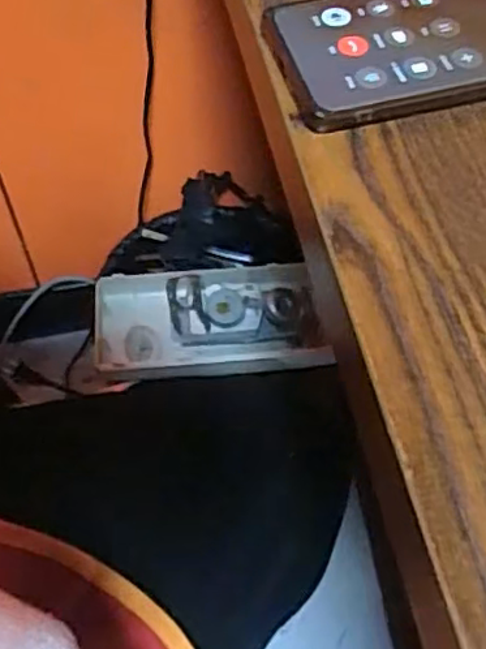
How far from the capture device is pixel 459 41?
0.303m

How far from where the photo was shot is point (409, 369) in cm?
24.7

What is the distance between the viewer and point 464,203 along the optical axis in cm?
27.4

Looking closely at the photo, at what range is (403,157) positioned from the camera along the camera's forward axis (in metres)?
0.288

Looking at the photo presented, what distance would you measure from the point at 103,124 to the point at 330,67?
0.639 metres

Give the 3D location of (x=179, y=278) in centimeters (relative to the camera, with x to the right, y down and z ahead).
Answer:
(-6.5, -4.9, 78.6)

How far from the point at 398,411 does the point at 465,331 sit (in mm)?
36

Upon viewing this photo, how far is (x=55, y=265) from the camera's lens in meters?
1.011

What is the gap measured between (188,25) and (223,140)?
0.187 meters

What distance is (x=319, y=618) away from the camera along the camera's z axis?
86.9 centimetres

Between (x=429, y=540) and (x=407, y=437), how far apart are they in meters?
0.028

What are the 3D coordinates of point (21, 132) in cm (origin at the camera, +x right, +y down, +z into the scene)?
(-26.5, -22.9, 88.4)

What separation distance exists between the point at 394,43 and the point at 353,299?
0.115 m

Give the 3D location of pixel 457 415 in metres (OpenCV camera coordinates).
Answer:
(0.063, 0.025, 0.240)

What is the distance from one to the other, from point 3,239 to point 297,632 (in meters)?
0.563

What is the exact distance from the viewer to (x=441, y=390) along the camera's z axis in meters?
0.243

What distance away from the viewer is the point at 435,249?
267 millimetres

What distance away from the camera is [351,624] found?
2.857ft
